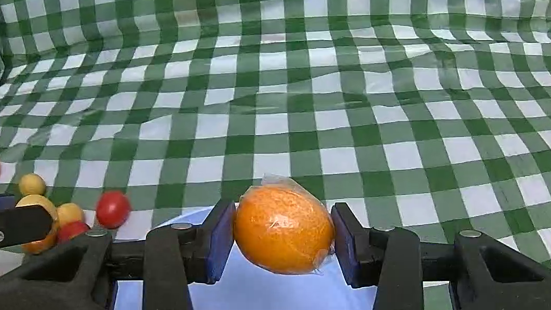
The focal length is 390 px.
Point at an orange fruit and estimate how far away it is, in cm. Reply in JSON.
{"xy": [282, 230], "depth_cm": 12.2}
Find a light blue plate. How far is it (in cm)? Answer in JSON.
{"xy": [248, 289], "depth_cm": 24.6}
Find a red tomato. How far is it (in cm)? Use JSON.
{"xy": [112, 207], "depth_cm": 31.1}
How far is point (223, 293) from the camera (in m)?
0.244
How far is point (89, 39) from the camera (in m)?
0.542
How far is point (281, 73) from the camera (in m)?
0.468
